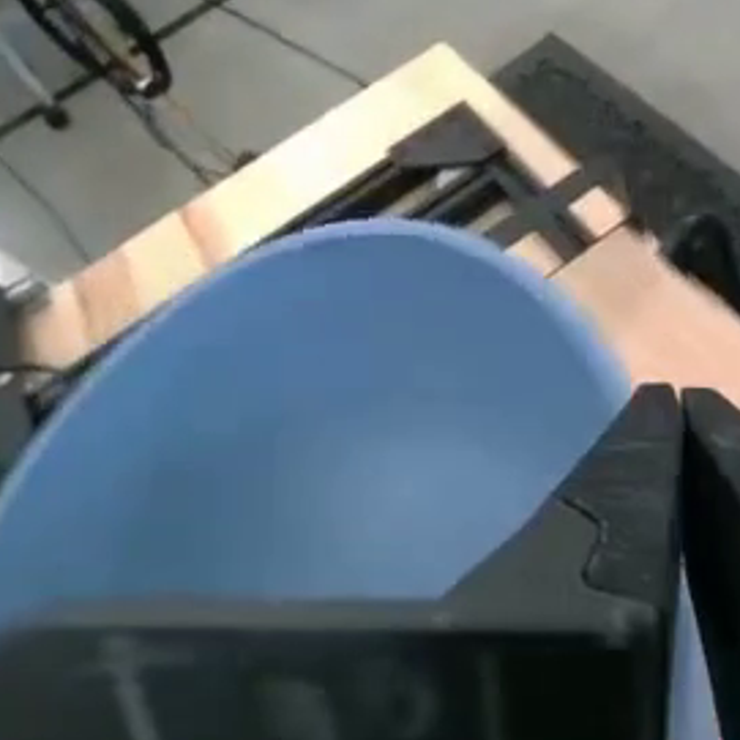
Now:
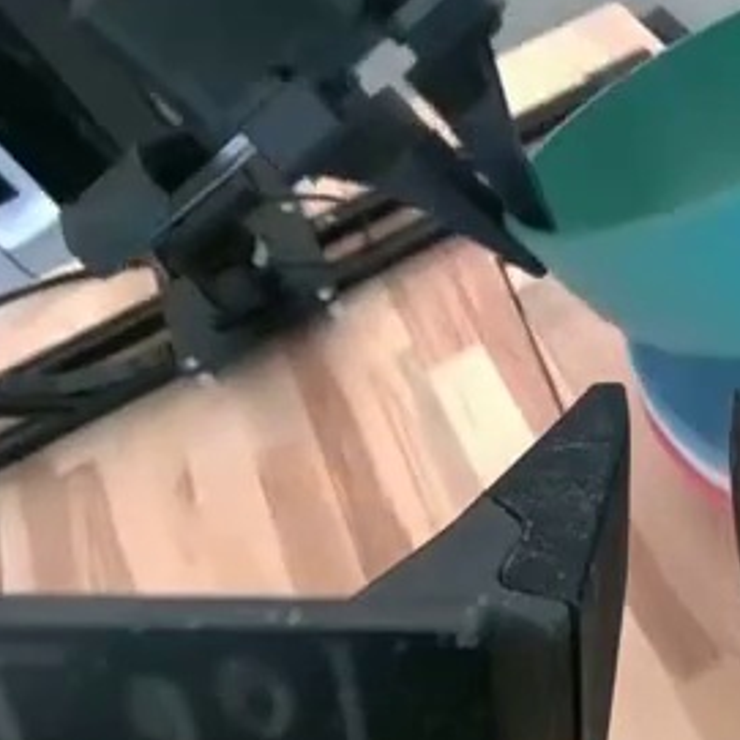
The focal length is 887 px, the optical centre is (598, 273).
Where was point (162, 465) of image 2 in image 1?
out of view
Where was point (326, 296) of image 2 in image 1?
hidden
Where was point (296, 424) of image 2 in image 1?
out of view
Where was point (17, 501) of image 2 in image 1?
out of view
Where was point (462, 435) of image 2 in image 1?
hidden
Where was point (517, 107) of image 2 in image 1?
[306, 199]
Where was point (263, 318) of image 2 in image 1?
out of view
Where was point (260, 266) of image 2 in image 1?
out of view
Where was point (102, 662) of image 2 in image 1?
on the gripper
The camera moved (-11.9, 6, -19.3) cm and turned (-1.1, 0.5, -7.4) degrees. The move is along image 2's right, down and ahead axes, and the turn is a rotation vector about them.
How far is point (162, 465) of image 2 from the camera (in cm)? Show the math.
In image 1: out of view, so can't triangulate
Depth ≈ 62.3 cm
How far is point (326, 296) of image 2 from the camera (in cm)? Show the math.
In image 1: hidden, so can't triangulate
Depth ≈ 66.1 cm
